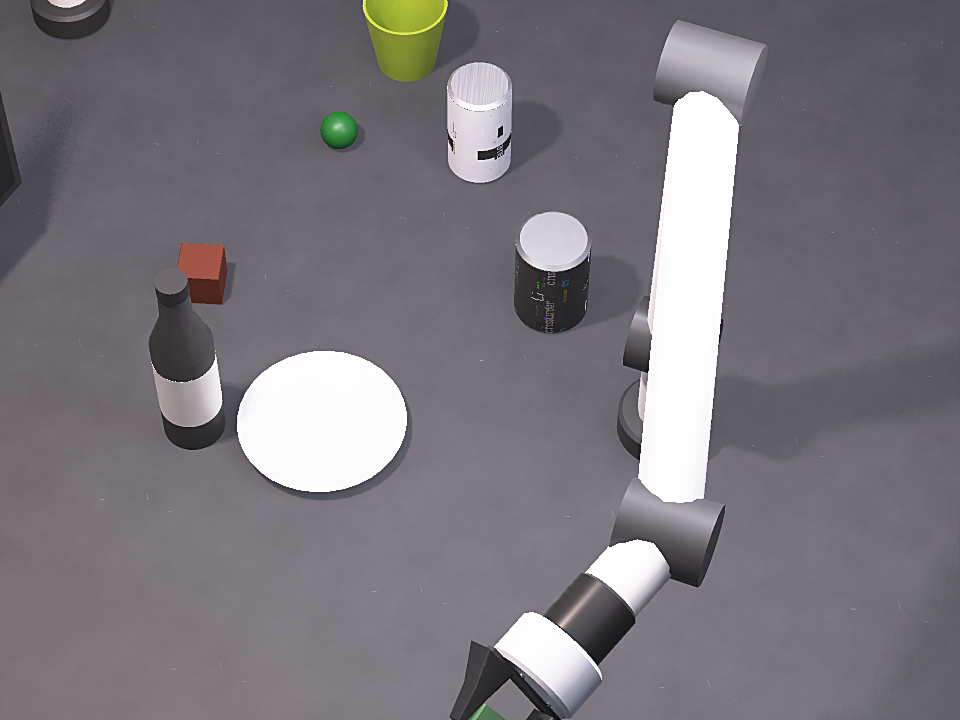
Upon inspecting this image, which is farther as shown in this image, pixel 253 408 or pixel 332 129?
pixel 332 129

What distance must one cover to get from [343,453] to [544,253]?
0.900 feet

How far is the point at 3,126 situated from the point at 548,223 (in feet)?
1.744

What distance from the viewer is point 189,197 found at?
2.516 meters

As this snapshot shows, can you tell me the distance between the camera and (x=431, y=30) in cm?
254.1

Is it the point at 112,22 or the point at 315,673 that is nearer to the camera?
the point at 315,673

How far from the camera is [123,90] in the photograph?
260.1 centimetres

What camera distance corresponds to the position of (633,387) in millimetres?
2336

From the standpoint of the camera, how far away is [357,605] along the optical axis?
223.5 centimetres

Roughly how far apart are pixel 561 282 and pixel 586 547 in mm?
263

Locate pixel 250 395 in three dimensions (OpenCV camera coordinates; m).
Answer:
(-0.224, 0.035, 2.352)

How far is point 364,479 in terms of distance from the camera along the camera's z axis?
229.6cm

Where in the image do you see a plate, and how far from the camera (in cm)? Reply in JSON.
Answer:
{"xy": [321, 421], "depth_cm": 234.9}

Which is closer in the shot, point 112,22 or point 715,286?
point 715,286

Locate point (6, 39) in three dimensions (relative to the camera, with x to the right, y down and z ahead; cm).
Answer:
(-51.9, -35.1, 264.4)

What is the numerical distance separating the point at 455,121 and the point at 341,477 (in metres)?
0.404

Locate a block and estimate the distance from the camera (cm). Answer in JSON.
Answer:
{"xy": [204, 271], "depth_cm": 240.5}

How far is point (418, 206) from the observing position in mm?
2510

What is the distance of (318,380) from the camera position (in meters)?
2.373
